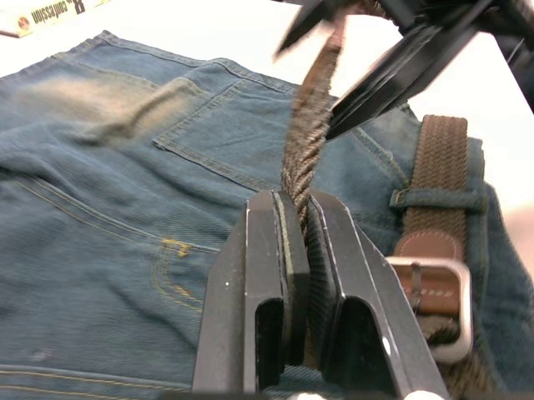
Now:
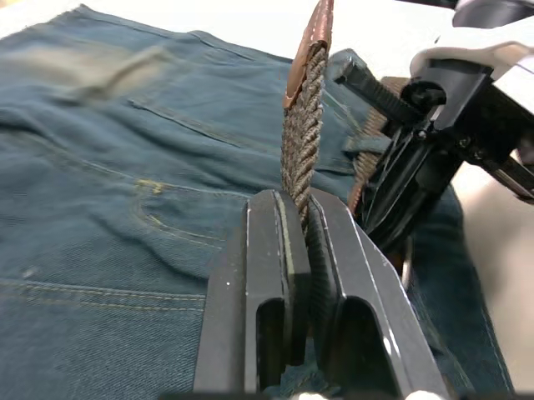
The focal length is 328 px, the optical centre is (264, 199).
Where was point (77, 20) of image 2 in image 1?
[99, 48]
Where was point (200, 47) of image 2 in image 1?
[227, 78]
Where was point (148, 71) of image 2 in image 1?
[173, 105]
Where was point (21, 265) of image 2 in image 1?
[31, 347]
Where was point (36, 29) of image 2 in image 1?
[58, 58]
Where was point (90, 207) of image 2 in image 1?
[109, 272]
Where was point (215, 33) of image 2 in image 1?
[241, 61]
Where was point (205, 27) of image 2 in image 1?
[231, 55]
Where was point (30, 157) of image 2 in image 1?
[47, 210]
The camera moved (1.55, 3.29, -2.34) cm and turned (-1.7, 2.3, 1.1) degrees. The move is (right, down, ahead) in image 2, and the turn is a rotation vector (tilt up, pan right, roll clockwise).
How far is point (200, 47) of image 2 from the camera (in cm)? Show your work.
Match in image 1: (227, 78)
Lens distortion: small
Without the rotation = (227, 78) rotated by (1.7, -2.3, -1.1) degrees = (211, 67)
Parallax in y = 67 − 47 = 20 px
Pixels from centre = 67 − 199 = -132 px
Depth = (focal length × move down − pixels from centre × move ahead) ÷ parallax = (328 × 3.29 − (-132) × (-2.34)) ÷ 20 = (1079.12 − 308.88) ÷ 20 = 770.24 ÷ 20 = 38.5 cm
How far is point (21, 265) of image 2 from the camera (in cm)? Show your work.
Match in image 1: (31, 347)
Lens distortion: small
Without the rotation = (31, 347) rotated by (1.7, -2.3, -1.1) degrees = (17, 344)
Parallax in y = 344 − 265 = 79 px
Pixels from centre = 344 − 199 = 145 px
Depth = (focal length × move down − pixels from centre × move ahead) ÷ parallax = (328 × 3.29 − 145 × (-2.34)) ÷ 79 = (1079.12 − (-339.3)) ÷ 79 = 1418.42 ÷ 79 = 18.0 cm
